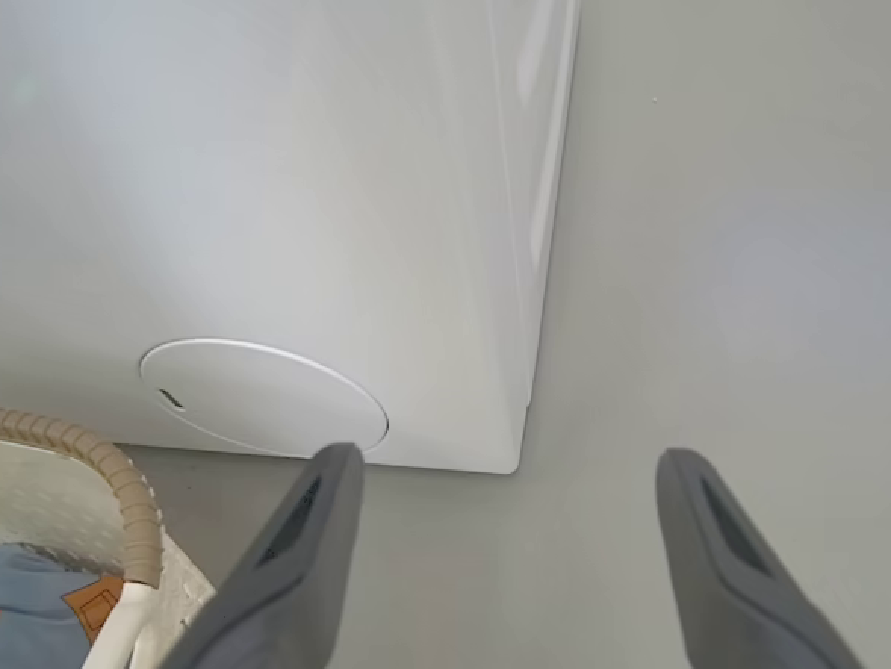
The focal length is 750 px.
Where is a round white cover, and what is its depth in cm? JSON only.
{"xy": [262, 394], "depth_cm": 31.0}
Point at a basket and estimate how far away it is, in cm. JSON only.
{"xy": [123, 482], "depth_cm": 24.0}
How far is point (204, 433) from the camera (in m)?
0.357
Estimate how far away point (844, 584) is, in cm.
32.5
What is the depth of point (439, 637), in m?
0.332
